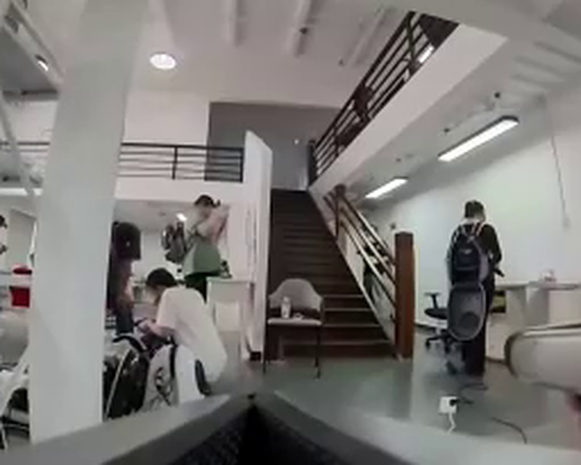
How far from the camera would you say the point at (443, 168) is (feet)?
about 14.2 ft
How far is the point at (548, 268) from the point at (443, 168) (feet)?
about 6.3 ft
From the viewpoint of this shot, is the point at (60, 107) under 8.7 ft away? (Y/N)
Y
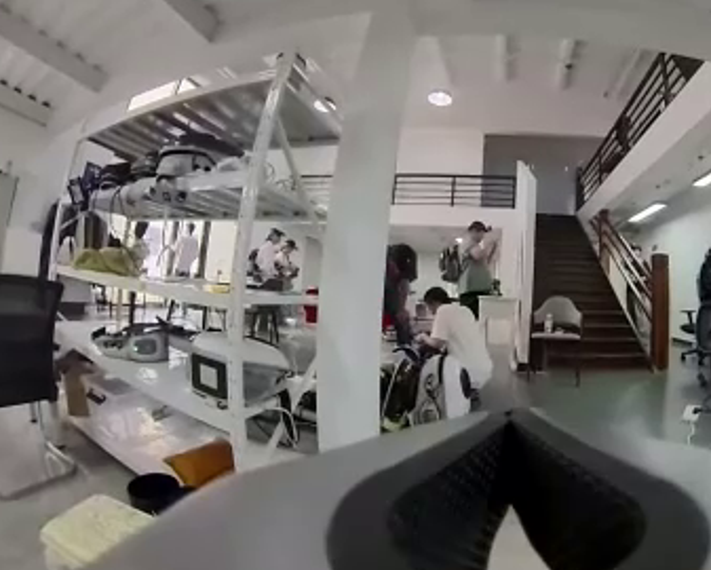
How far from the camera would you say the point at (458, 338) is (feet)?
about 6.5 ft
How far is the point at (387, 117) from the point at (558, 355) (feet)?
about 8.8 ft
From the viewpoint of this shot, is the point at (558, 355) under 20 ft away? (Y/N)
Y
